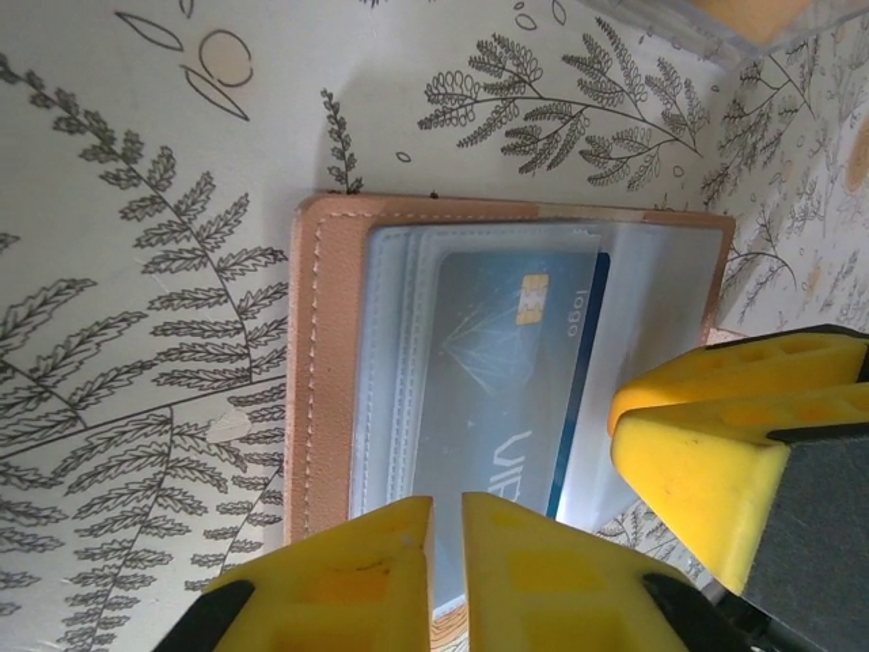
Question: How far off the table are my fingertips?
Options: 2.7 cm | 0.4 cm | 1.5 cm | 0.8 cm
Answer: 2.7 cm

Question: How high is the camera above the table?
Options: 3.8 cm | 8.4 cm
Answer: 8.4 cm

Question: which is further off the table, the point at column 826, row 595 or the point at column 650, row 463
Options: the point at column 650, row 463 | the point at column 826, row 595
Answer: the point at column 826, row 595

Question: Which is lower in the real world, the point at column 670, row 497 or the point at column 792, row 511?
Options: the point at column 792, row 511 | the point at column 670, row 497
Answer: the point at column 670, row 497

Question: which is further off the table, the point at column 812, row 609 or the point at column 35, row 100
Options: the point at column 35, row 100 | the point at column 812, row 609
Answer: the point at column 812, row 609

